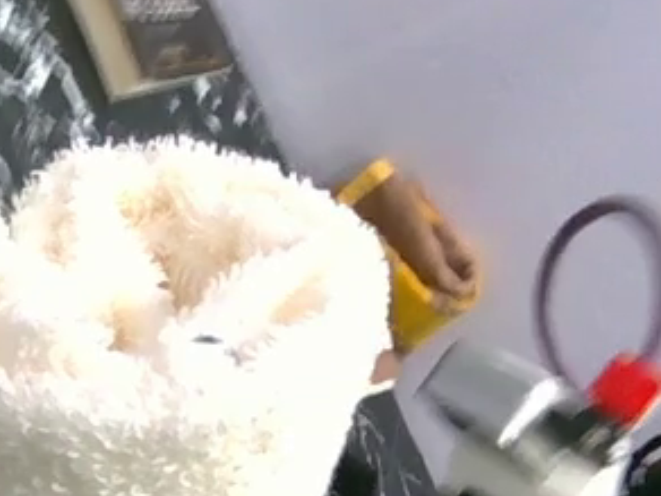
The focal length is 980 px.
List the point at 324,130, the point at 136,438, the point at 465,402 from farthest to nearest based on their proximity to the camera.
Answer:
1. the point at 324,130
2. the point at 465,402
3. the point at 136,438

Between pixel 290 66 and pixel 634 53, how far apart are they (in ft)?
0.794

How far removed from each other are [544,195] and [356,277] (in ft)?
2.296

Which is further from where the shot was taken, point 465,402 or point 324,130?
point 324,130

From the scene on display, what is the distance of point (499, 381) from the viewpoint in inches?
13.42

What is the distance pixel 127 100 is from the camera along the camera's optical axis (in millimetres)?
600

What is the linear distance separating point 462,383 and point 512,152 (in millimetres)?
456

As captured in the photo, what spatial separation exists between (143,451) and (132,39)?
55.0 centimetres

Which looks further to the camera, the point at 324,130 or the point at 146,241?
the point at 324,130

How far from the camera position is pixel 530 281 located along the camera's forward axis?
2.638ft

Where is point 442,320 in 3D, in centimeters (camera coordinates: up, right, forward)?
(-5.7, 8.3, 78.8)

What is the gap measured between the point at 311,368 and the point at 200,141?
1.916 ft

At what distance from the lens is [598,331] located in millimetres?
801

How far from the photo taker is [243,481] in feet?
0.287

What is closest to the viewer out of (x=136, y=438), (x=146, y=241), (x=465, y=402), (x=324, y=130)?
(x=136, y=438)

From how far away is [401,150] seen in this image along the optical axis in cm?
80.0

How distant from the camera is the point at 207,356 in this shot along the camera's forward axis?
0.087 metres

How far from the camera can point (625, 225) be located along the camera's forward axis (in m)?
0.772

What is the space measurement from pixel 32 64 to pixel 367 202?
12.17 inches

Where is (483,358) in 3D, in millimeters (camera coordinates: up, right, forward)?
(-38, 50, 349)

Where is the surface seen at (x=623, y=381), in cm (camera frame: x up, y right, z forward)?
(-4.4, 9.2, 33.8)

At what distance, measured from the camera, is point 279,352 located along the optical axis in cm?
8.9
